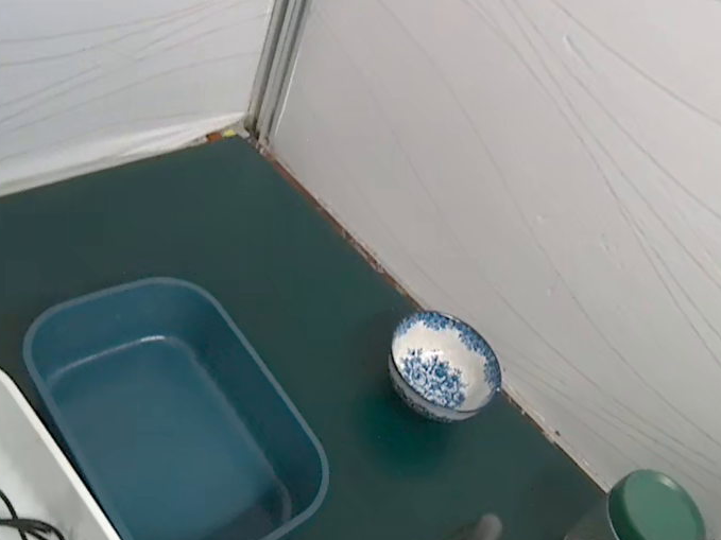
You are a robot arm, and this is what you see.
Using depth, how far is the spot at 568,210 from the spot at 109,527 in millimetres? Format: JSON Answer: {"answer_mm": 501}
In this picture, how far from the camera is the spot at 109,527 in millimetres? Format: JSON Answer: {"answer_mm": 472}
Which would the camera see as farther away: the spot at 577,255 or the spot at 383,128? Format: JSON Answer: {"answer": "spot at 383,128"}
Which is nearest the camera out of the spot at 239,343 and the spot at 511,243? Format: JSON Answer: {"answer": "spot at 239,343"}
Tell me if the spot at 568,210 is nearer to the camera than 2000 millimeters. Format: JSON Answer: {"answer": true}
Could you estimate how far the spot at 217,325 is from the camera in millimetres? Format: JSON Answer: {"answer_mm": 636}
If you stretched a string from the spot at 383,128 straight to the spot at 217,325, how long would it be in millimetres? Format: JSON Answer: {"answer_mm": 336}
